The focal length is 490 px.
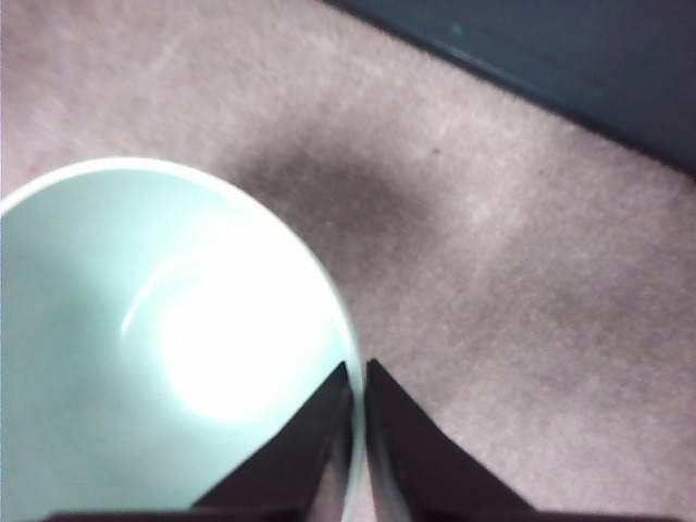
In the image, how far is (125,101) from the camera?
192 mm

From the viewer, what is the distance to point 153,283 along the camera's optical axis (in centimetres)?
16.8

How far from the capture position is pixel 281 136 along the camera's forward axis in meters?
0.18

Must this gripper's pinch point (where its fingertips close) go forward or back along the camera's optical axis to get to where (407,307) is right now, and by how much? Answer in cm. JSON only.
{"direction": "forward", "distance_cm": 4.4}

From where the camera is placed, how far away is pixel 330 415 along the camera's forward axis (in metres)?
0.09

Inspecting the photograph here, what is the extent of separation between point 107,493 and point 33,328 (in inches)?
2.17

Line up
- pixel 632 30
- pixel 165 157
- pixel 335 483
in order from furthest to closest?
pixel 165 157 → pixel 632 30 → pixel 335 483

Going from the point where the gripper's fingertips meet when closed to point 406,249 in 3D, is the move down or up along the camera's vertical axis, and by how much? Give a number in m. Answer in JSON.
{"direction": "up", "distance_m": 0.033}

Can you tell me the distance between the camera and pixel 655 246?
0.15 m

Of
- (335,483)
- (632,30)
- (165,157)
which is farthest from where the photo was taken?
(165,157)

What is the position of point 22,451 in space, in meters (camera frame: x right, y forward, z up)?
(-0.098, 0.143, -0.056)

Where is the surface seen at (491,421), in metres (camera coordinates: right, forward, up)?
(0.044, 0.161, -0.053)

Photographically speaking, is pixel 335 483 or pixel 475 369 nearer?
pixel 335 483

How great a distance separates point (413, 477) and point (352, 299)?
0.329 feet

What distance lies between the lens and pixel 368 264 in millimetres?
170

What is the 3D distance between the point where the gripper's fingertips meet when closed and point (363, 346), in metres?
0.05

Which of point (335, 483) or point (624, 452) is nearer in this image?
point (335, 483)

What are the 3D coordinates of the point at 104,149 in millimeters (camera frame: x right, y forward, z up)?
(-98, 193, 43)

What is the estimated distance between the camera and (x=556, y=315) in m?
0.16

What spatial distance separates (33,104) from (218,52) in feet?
0.27

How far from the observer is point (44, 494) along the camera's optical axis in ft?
0.47

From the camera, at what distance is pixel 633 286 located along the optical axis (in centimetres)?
15.3

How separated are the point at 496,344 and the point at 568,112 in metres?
0.08

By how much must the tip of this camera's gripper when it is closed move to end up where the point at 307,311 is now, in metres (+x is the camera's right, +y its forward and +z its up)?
(-0.017, 0.032, 0.013)

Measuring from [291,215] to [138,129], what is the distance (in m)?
0.07

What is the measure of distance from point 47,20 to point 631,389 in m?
0.26
